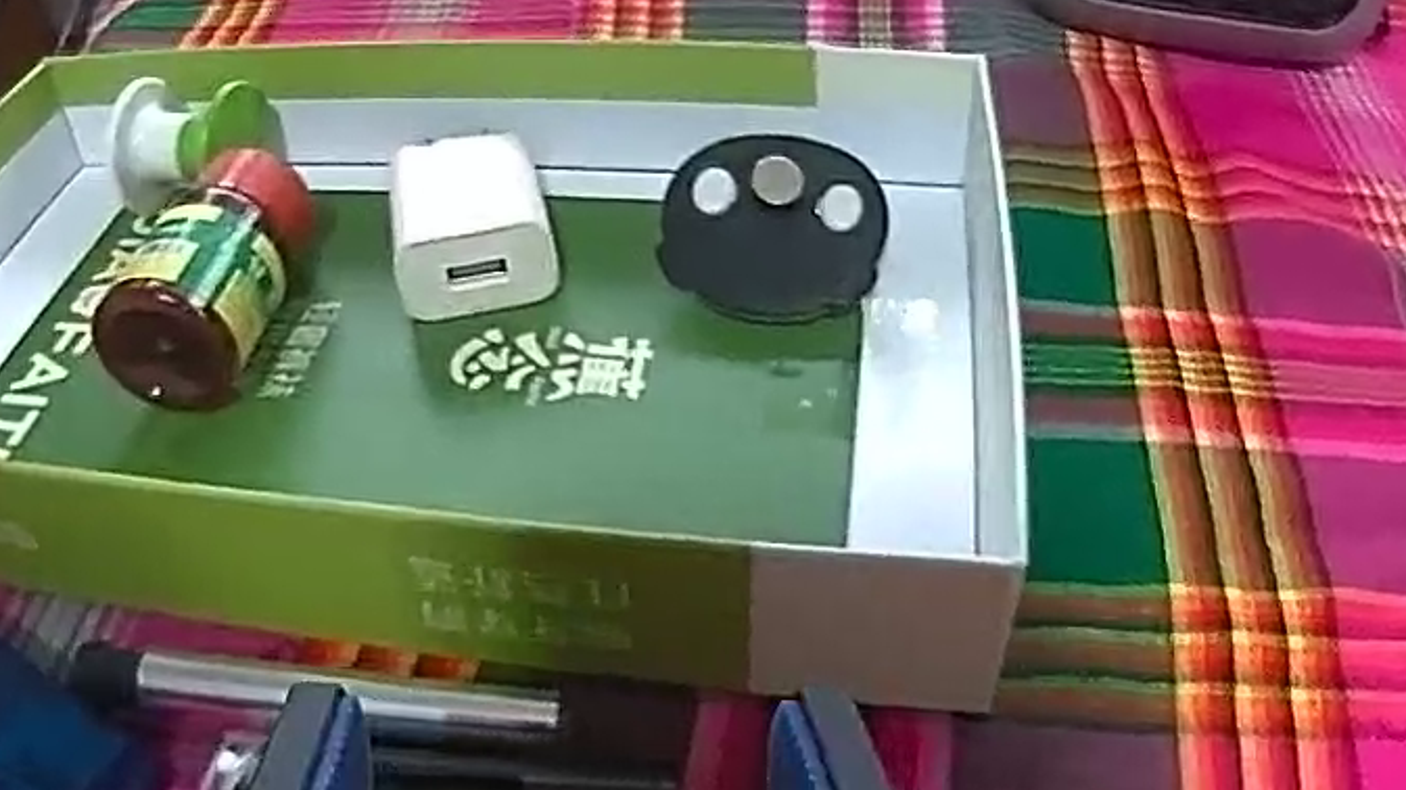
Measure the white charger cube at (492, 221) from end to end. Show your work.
Physical size ≈ 3.2 cm
Edges: (393, 237), (548, 213)
Size in the image = √((548 - 393)² + (237 - 213)²) = 157 px
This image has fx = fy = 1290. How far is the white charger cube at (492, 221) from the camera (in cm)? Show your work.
Distance from the camera = focal length · physical size / size in the image = 1290 · 3.2 / 157 = 26.3 cm
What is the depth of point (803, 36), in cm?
35.4
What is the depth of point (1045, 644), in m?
0.19
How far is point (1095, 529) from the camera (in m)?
0.21
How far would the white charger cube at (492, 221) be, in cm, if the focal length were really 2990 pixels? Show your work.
Distance from the camera = focal length · physical size / size in the image = 2990 · 3.2 / 157 = 60.9 cm
